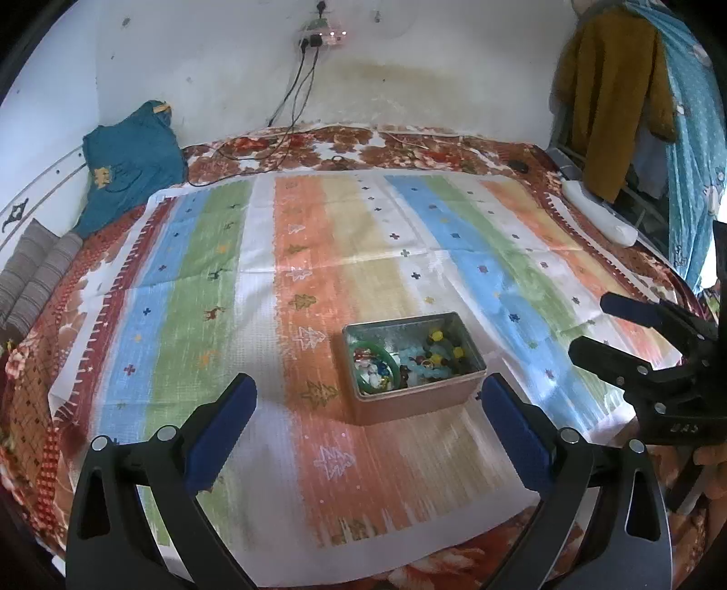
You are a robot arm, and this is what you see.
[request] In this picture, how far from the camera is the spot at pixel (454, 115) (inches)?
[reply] Close to 38.3 in.
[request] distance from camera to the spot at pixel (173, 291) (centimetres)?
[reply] About 38.6 cm.
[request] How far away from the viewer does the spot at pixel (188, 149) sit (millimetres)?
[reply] Depth: 787 mm.
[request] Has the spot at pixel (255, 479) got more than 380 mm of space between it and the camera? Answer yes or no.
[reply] No.
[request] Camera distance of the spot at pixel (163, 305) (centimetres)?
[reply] I'd estimate 36.5 cm.
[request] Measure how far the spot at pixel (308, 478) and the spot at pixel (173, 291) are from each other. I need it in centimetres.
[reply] It comes to 36.4 cm.
